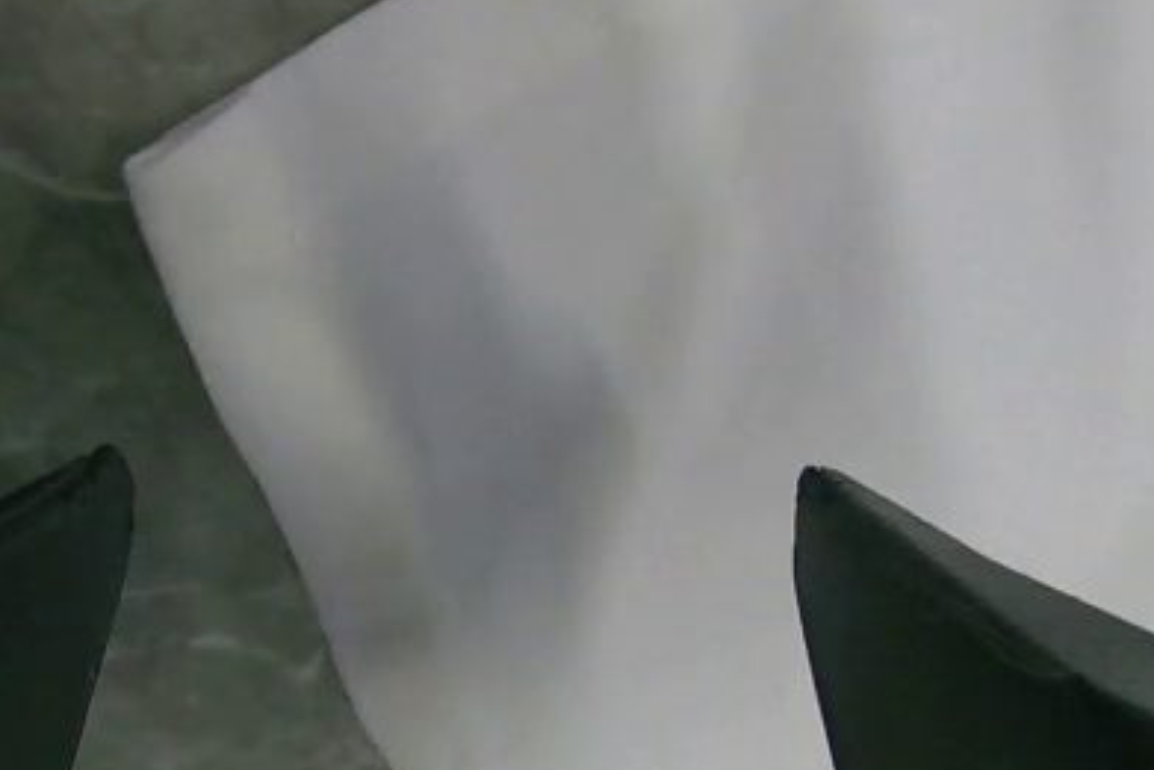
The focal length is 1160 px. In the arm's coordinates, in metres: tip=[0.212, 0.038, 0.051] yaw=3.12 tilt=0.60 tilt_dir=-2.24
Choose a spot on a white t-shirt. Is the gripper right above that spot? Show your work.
White t-shirt: pixel (942, 134)
Where the gripper would land: (368, 363)
Error right in the image ≈ 0.105 m
Error up in the image ≈ 0.030 m
Image right, in the arm's axes = (cos(yaw), sin(yaw)) = (cos(3.12), sin(3.12)) = (-1.000, 0.022)
Image up, in the arm's axes = (-sin(yaw), cos(yaw)) = (-0.022, -1.000)
Move = error right × image right + error up × image up = 0.105 × (-1.000, 0.022) + 0.030 × (-0.022, -1.000) = (-0.106, -0.028) m
New position = tip + move = (0.212, 0.038) + (-0.106, -0.028) = (0.106, 0.010) m
Distance to move = √((-0.106)² + (-0.028)²) = 0.110 m
Lined up (within 0.02 m)? 0.110 ≥ 0.02, so no
